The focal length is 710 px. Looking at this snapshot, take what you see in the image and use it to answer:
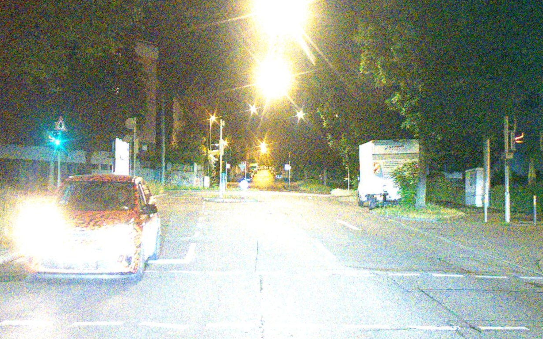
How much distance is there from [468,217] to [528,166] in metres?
23.7

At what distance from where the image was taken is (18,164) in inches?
2409

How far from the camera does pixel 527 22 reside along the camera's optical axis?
1041 inches

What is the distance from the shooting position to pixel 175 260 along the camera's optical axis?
12.7m

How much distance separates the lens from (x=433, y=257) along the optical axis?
1410 cm

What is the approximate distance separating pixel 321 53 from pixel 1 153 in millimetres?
27234

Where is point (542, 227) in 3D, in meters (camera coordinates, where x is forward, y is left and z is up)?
(21.29, -8.14, -1.65)

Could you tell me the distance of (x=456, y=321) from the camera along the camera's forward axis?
25.3 ft

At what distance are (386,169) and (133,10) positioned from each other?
15.2 meters

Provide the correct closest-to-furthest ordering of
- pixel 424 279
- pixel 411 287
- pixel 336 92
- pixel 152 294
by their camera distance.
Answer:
pixel 152 294 < pixel 411 287 < pixel 424 279 < pixel 336 92

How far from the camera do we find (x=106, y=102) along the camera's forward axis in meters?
48.7

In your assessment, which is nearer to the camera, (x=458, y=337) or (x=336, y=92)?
(x=458, y=337)

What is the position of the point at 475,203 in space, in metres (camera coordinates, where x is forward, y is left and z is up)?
(32.38, -9.28, -1.50)

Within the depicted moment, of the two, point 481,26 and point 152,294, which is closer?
point 152,294

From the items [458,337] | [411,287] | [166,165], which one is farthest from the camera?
[166,165]

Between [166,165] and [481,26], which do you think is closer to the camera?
[481,26]

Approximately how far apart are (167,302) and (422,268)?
5.23 metres

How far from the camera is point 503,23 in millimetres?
24939

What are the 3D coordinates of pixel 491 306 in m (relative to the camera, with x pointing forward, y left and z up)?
(8.56, -2.65, -1.58)

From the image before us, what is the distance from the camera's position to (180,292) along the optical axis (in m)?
9.33

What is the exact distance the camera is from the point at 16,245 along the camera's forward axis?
14006mm

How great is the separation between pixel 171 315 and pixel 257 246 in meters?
7.69

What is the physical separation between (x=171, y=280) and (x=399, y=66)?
23.0 meters
